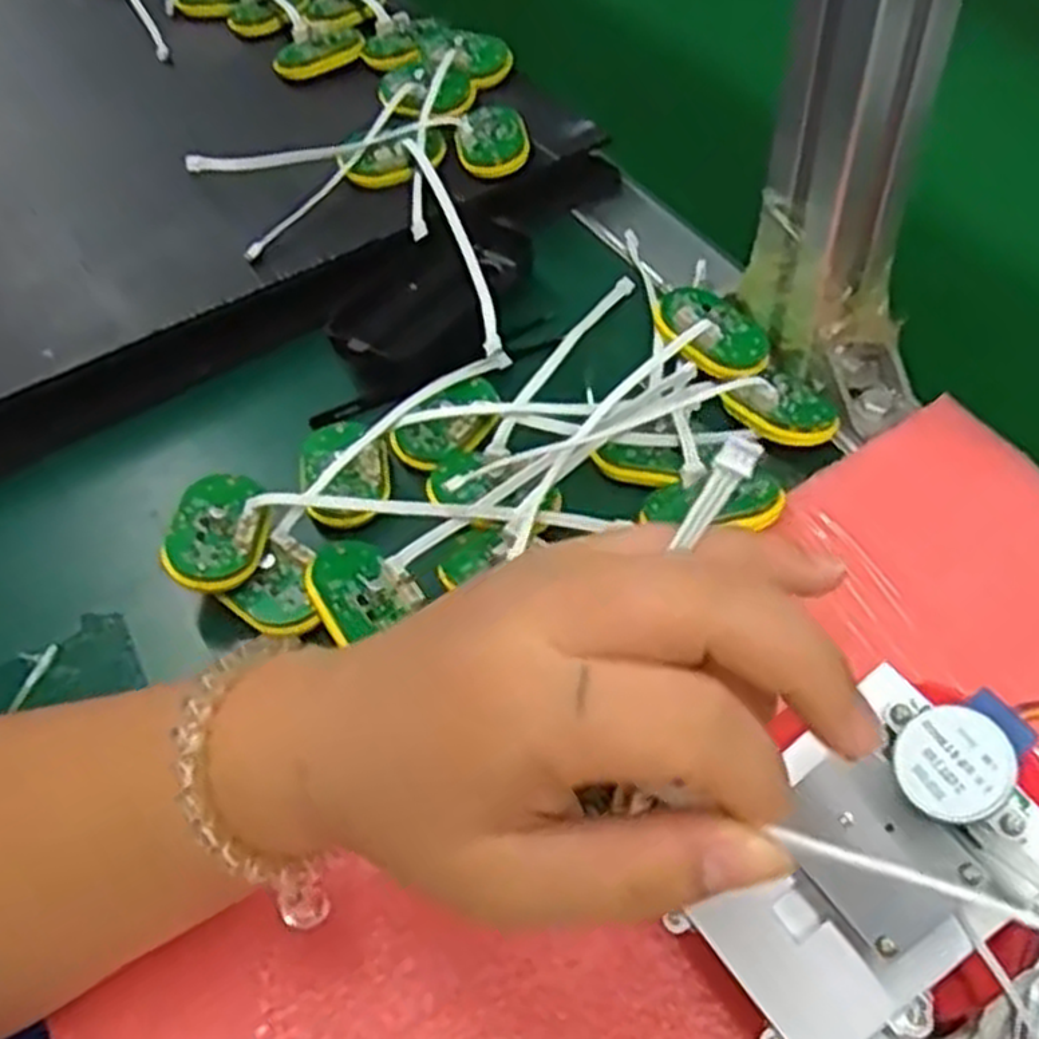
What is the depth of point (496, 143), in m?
0.521
